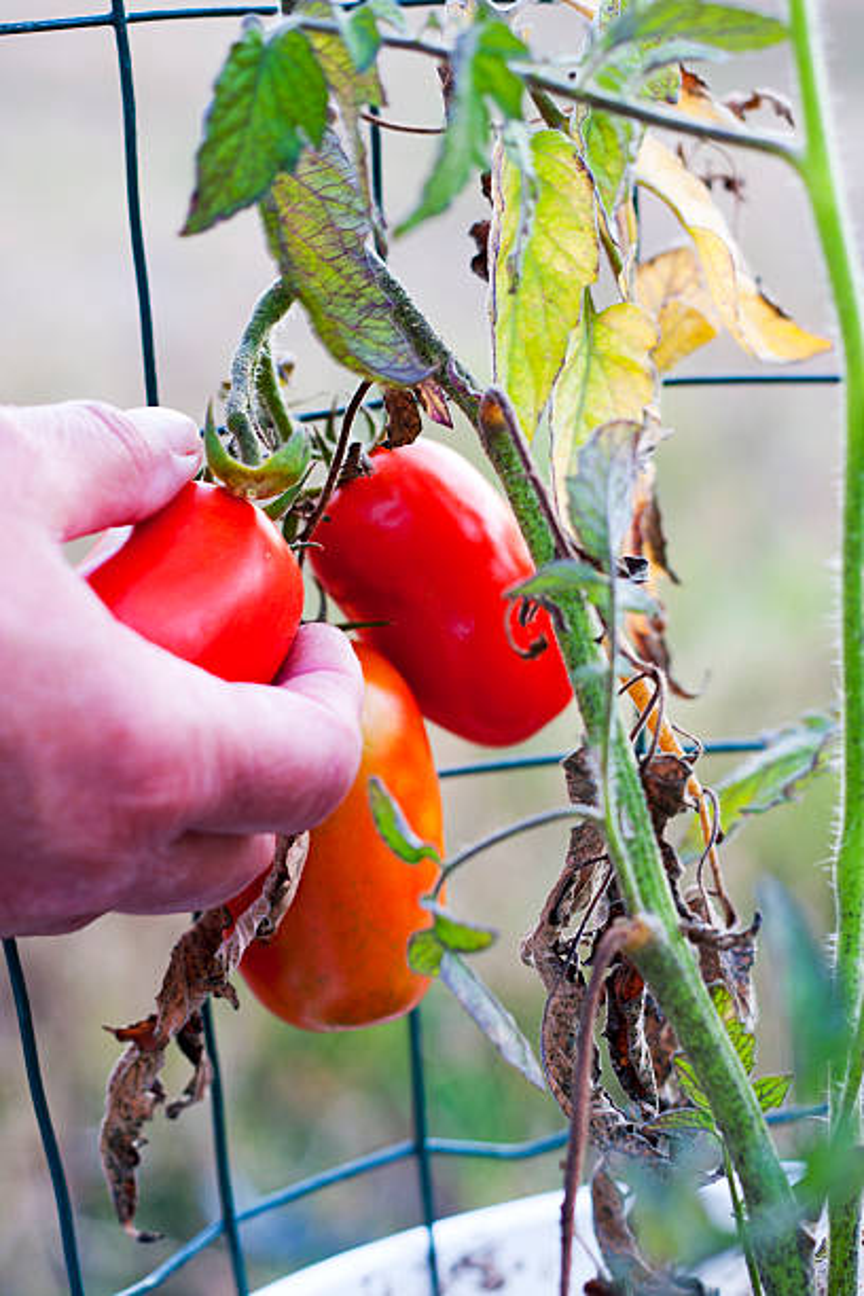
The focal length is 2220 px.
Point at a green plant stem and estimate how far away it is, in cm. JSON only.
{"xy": [634, 843], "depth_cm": 40.5}
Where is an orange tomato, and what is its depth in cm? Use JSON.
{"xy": [358, 882], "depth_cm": 48.9}
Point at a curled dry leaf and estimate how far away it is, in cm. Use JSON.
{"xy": [185, 1026], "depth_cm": 49.5}
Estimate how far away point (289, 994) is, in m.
0.500
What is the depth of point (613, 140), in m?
0.436
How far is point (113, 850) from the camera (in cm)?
38.7
